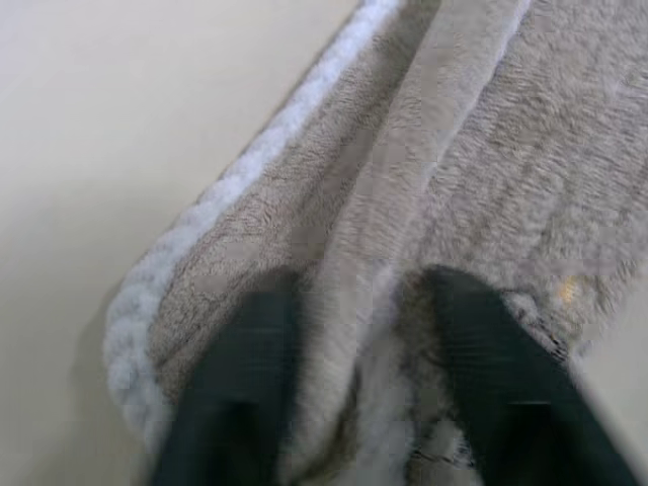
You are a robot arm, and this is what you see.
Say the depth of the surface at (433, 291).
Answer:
The surface at (433, 291) sits about 90mm away.
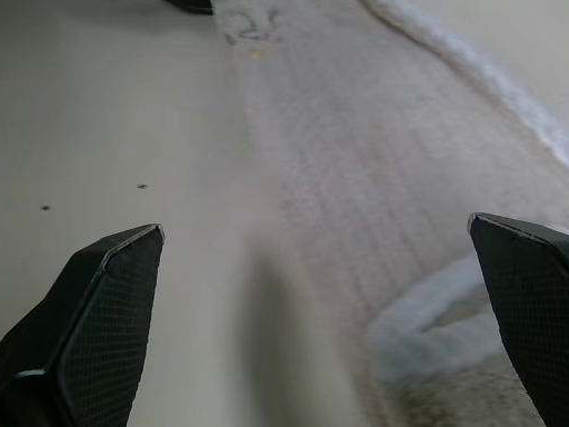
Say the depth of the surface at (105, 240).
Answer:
The surface at (105, 240) sits about 82mm away.
